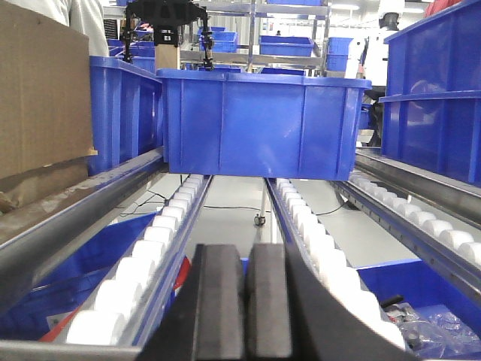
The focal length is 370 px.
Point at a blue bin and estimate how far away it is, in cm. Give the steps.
Location: (263, 124)
Edges: (167, 120), (356, 129)
Span in pixels = sqrt((356 - 167)**2 + (129 - 120)**2) = 189 px
Physical span ~ 31.4 cm
Distance from the camera = focal length * physical span / span in pixels = 370 * 31.4 / 189 = 61.5 cm
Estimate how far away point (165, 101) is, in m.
0.619
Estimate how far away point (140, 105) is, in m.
0.674
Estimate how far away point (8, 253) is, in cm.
26.3
